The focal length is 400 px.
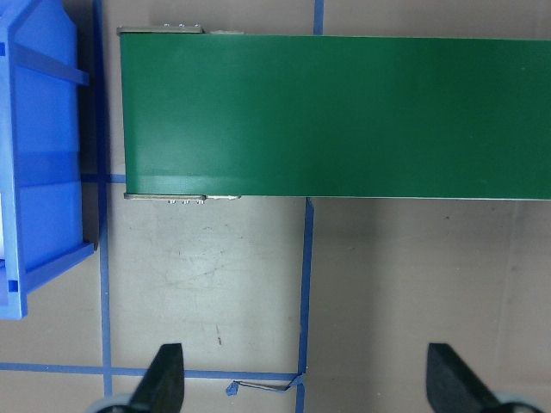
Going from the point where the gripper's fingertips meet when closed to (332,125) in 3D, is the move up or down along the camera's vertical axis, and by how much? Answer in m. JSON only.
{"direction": "up", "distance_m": 0.137}

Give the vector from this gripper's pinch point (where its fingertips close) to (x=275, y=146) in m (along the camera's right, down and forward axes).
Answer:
(-0.014, -0.117, 0.223)

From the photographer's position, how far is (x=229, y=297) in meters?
0.478

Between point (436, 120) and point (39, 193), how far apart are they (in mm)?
378

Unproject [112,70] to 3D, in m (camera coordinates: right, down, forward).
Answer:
(-0.182, -0.151, 0.439)

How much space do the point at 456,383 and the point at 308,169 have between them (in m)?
0.282

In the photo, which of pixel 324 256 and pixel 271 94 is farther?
pixel 324 256

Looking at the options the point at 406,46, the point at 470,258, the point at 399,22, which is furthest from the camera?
the point at 470,258

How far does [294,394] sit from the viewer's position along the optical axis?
49.6 centimetres

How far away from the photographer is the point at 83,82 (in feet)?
1.381

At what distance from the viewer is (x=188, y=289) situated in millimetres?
476

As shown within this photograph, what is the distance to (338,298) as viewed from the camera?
478mm

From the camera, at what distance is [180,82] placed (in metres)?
0.375

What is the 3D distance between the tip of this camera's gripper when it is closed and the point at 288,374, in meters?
0.363

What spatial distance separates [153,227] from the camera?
1.526ft

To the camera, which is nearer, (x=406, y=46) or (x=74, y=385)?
(x=406, y=46)

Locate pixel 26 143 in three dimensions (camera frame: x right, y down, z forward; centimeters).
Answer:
(-21.8, -5.6, 34.5)

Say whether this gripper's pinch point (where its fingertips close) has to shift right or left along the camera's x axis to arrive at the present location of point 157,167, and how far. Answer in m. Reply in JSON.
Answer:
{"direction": "left", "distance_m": 0.129}

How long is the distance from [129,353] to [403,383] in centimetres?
33.9

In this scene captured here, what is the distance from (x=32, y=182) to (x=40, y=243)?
0.193 feet

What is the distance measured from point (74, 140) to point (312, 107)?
0.261 meters

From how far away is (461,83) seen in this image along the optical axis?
14.83 inches

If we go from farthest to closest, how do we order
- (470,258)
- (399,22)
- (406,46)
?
(470,258), (399,22), (406,46)

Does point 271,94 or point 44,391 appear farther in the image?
point 44,391

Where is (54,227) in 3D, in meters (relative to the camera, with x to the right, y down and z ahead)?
(-0.223, 0.019, 0.398)

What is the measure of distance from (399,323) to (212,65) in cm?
36.0

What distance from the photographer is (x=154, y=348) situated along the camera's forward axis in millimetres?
487
